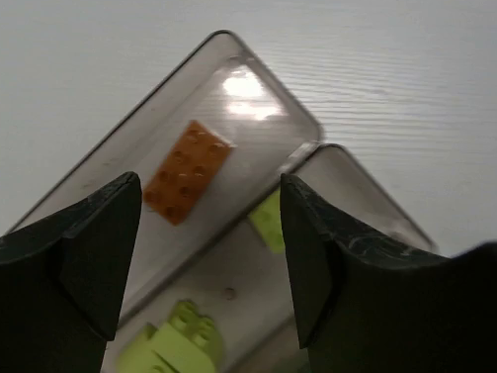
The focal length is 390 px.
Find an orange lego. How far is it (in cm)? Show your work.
Location: (198, 154)
Edge pixels: (159, 212), (212, 134)
Size in the image = sqrt((212 - 159)^2 + (212 - 134)^2) = 94 px
True size ≈ 6.1 cm
Distance = focal length * true size / size in the image = 390 * 6.1 / 94 = 25.3 cm
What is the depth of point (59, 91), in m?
0.269
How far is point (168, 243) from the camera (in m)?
0.259
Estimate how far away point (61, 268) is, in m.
0.079
